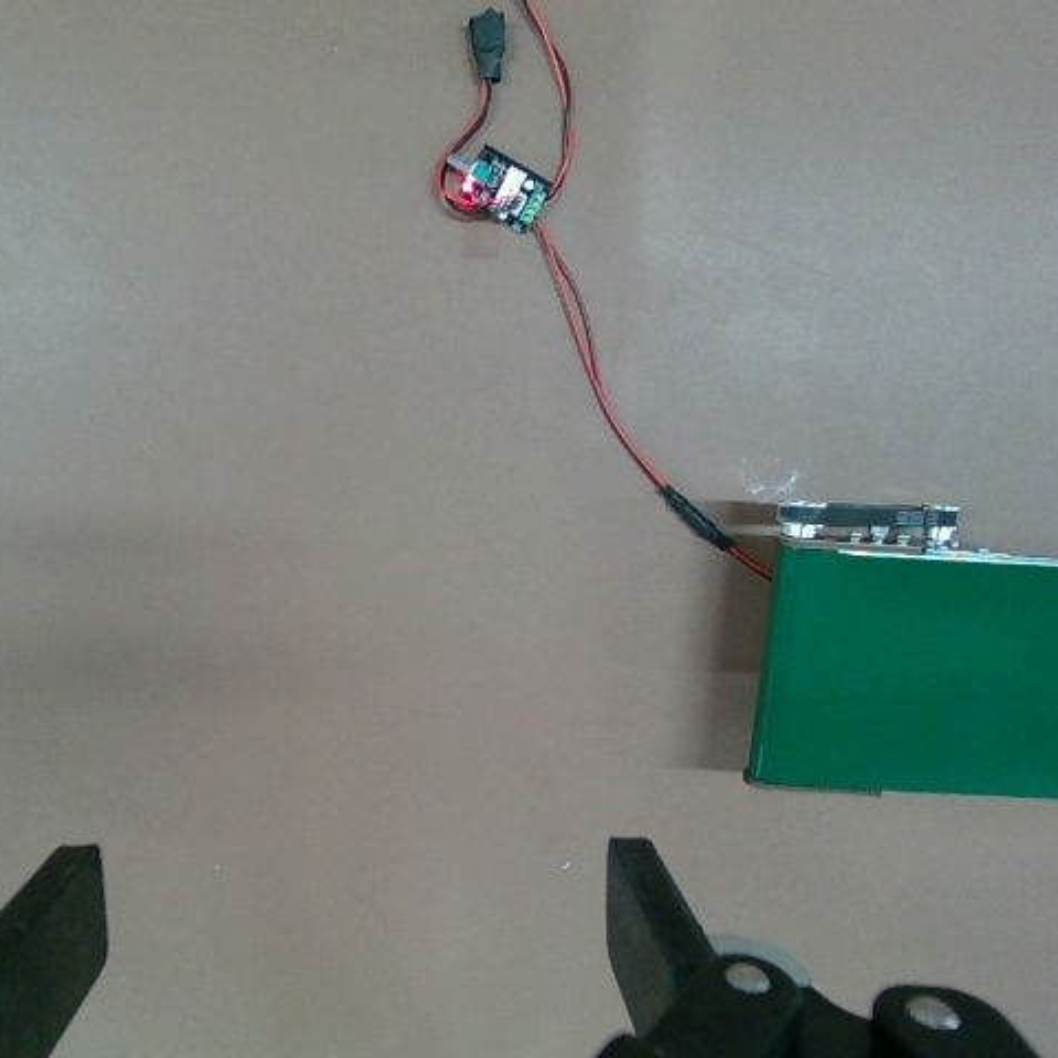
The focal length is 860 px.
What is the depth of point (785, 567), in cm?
50.8
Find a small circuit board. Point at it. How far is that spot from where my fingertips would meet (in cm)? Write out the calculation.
Where the fingertips would meet: at (361, 861), depth ≈ 16.4 cm
Small circuit board: at (508, 188), depth ≈ 52.6 cm
Ahead = object depth - fingertip depth = 52.6 - 16.4 = 36.2 cm
Right of the fingertips ≈ 6.8 cm
Down from the fingertips ≈ -27.8 cm
Total distance = sqrt(ahead^2 + right^2 + down^2) = sqrt(36.2^2 + 6.8^2 + (-27.8)^2) = 46.1 cm
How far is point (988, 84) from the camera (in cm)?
52.3
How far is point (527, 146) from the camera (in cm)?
53.0
